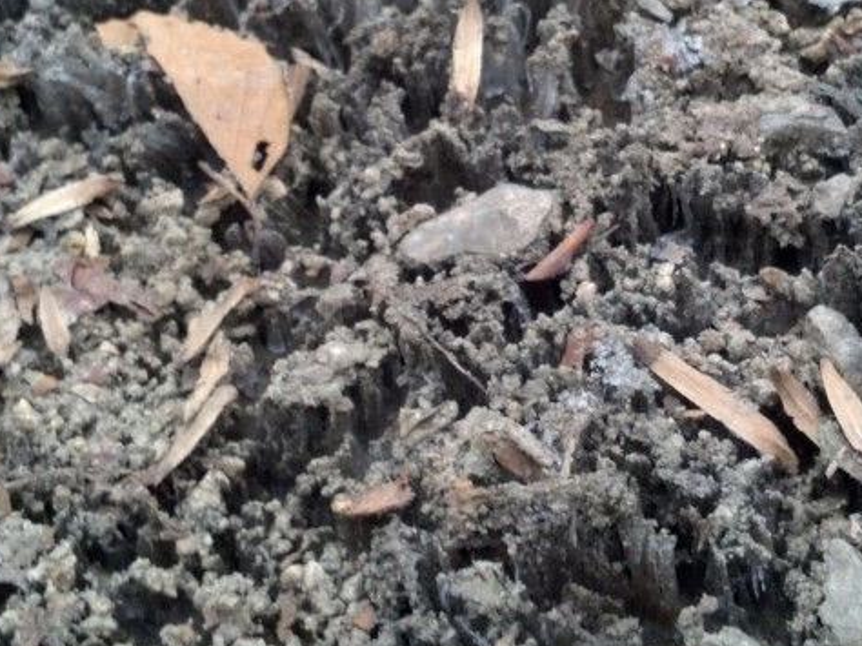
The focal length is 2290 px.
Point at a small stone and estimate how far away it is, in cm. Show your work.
Position in the image: (481, 226)
Endpoints: (399, 253), (553, 204)
Apparent size = √((553 − 399)² + (253 − 204)²) = 162 px
True size ≈ 3.0 cm
Distance = focal length × true size ÷ apparent size = 2290 × 3.0 ÷ 162 = 42.4 cm
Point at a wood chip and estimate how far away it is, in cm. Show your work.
Position in the image: (717, 403)
Endpoints: (631, 341), (797, 461)
Apparent size = √((797 − 631)² + (461 − 341)²) = 205 px
True size ≈ 3.6 cm
Distance = focal length × true size ÷ apparent size = 2290 × 3.6 ÷ 205 = 40.2 cm
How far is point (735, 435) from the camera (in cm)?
39.7
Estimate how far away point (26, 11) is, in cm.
48.2
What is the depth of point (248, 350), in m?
0.424
